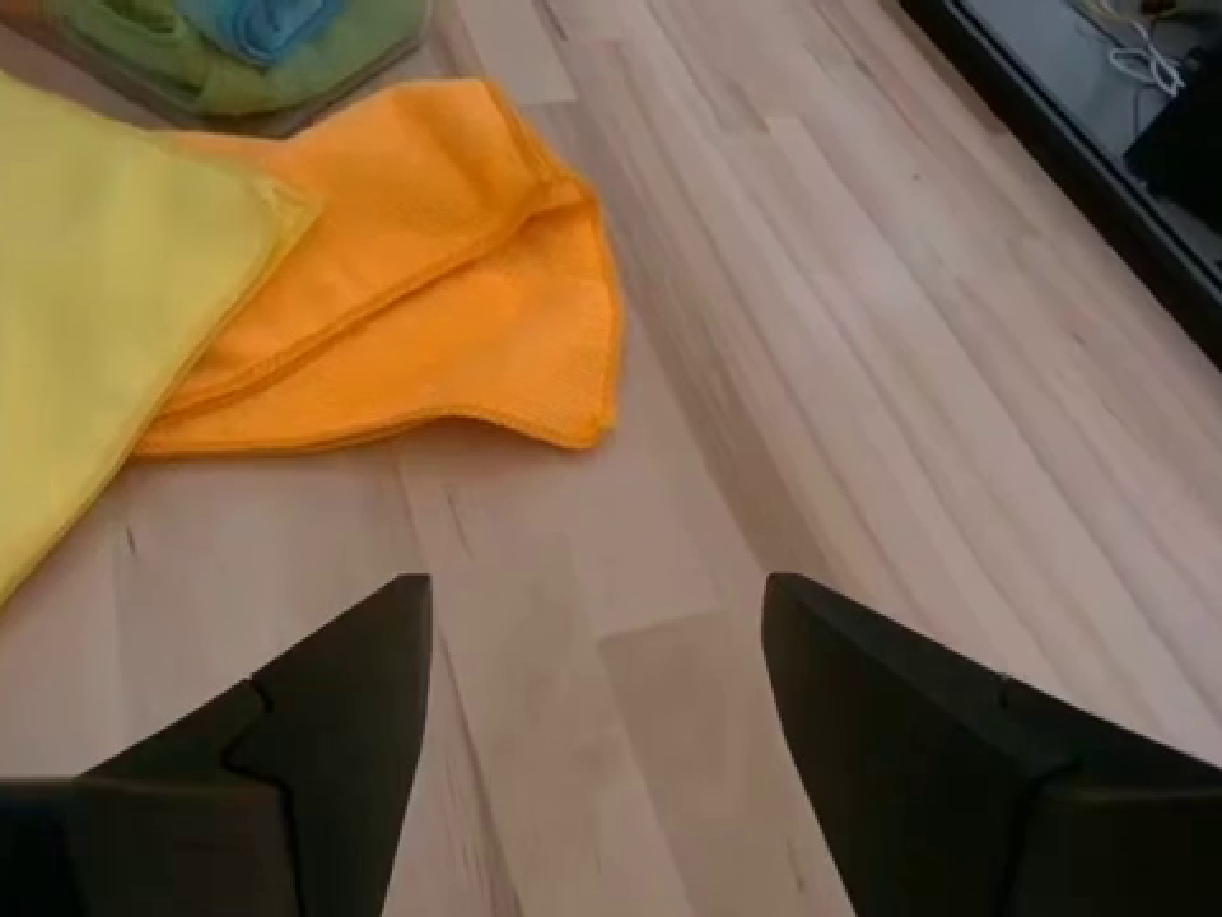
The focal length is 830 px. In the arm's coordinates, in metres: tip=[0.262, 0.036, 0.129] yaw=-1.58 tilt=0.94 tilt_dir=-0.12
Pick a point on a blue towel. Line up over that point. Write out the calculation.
Blue towel: at (253, 42)
Where the gripper would land: (494, 818)
Offset right in the picture ~ -0.112 m
Offset up in the picture ~ 0.279 m
Picture right, in the arm's axes = (cos(yaw), sin(yaw)) = (cos(-1.58), sin(-1.58)) = (-0.009, -1.000)
Picture up, in the arm's axes = (-sin(yaw), cos(yaw)) = (1.000, -0.009)
Move = offset right * picture right + offset up * picture up = -0.112 * (-0.009, -1.000) + 0.279 * (1.000, -0.009) = (0.280, 0.109) m
Goal = tip + move = (0.262, 0.036) + (0.280, 0.109) = (0.542, 0.145) m
Length of the move = sqrt(0.280**2 + 0.109**2) = 0.300 m
Lined up to begin with (within 0.02 m)? 0.300 >= 0.02, so no
